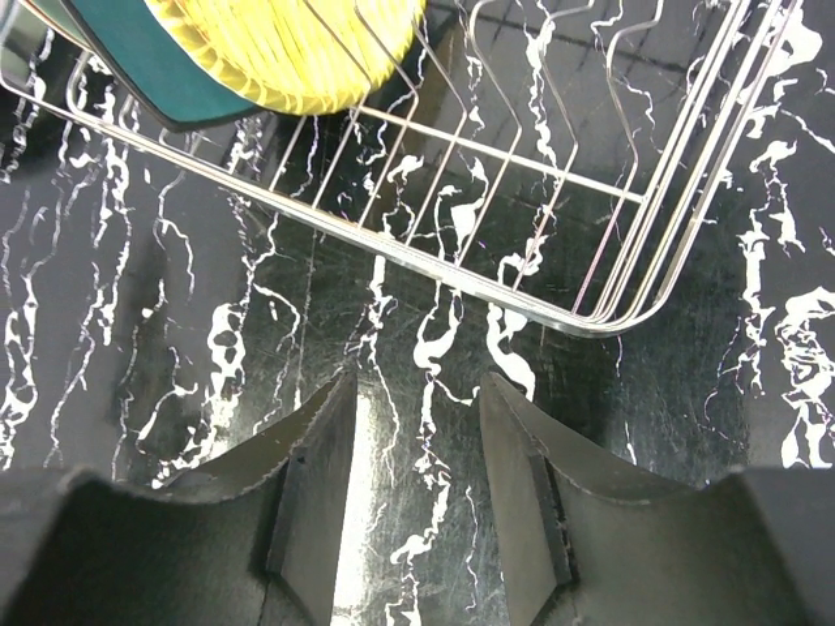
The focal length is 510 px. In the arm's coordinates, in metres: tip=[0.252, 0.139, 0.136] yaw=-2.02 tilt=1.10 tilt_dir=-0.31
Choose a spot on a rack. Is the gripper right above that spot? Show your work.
Rack: pixel (654, 205)
Spot straight below the gripper: (483, 403)
Offset right in the picture ≈ 0.092 m
Offset up in the picture ≈ 0.098 m
Picture right, in the arm's axes = (cos(yaw), sin(yaw)) = (cos(-2.02), sin(-2.02)) = (-0.434, -0.901)
Picture up, in the arm's axes = (-sin(yaw), cos(yaw)) = (0.901, -0.434)
Move = offset right × picture right + offset up × picture up = 0.092 × (-0.434, -0.901) + 0.098 × (0.901, -0.434) = (0.048, -0.125) m
New position = tip + move = (0.252, 0.139) + (0.048, -0.125) = (0.300, 0.014) m
Distance to move = √(0.048² + (-0.125)²) = 0.134 m
Lined up (within 0.02 m)? 0.134 ≥ 0.02, so no
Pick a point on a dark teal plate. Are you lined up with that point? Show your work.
Dark teal plate: pixel (125, 35)
Spot straight below the gripper: (483, 403)
Offset right in the picture ≈ -0.130 m
Offset up in the picture ≈ 0.152 m
Picture right, in the arm's axes = (cos(yaw), sin(yaw)) = (cos(-2.02), sin(-2.02)) = (-0.434, -0.901)
Picture up, in the arm's axes = (-sin(yaw), cos(yaw)) = (0.901, -0.434)
Move = offset right × picture right + offset up × picture up = -0.130 × (-0.434, -0.901) + 0.152 × (0.901, -0.434) = (0.193, 0.051) m
New position = tip + move = (0.252, 0.139) + (0.193, 0.051) = (0.445, 0.190) m
Distance to move = √(0.193² + 0.051²) = 0.200 m
Lined up (within 0.02 m)? 0.200 ≥ 0.02, so no
